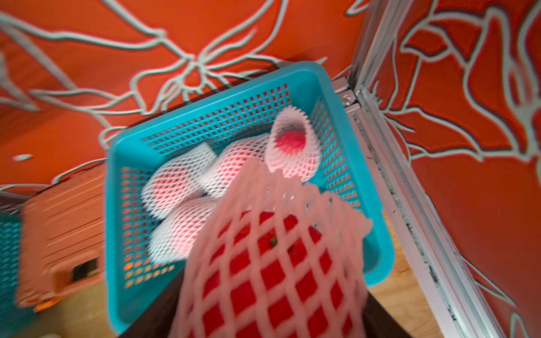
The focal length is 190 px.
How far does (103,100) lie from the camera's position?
0.261 metres

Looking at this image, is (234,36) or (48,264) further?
(48,264)

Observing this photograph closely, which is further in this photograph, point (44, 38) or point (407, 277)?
point (407, 277)

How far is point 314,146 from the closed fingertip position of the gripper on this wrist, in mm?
177

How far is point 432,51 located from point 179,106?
34.8 cm

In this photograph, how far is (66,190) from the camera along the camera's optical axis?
37.7cm

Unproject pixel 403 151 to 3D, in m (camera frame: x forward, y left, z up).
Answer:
(0.339, -0.249, 0.021)

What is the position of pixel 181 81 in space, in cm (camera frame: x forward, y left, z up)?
(27.3, 11.9, 11.1)

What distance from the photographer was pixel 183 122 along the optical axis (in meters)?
0.298

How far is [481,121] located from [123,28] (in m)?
0.377

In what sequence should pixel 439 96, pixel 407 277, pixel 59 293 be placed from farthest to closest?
pixel 59 293, pixel 407 277, pixel 439 96

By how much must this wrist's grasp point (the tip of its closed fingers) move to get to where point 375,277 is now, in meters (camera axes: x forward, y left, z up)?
(0.096, -0.112, -0.056)

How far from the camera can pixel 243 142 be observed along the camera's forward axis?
297 mm

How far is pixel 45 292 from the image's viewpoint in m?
0.331

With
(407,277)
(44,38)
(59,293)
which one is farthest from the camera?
(59,293)

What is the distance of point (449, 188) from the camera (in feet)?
0.877

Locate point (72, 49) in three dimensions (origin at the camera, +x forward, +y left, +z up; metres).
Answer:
(0.196, 0.199, 0.112)

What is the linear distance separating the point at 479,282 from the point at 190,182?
0.460 meters

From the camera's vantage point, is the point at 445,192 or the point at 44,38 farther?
the point at 445,192

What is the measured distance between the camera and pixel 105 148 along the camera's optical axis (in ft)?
1.151

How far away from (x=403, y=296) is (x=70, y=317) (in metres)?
0.601

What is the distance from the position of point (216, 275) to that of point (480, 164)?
0.976 ft

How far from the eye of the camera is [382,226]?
19.8cm

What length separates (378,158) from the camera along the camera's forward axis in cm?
33.1

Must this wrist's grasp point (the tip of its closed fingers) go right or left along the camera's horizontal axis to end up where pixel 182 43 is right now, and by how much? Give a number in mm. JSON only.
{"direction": "left", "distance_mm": 98}

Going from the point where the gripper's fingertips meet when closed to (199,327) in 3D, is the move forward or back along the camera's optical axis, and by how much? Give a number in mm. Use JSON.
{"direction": "back", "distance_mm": 40}

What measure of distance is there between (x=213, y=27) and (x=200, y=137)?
16.2cm
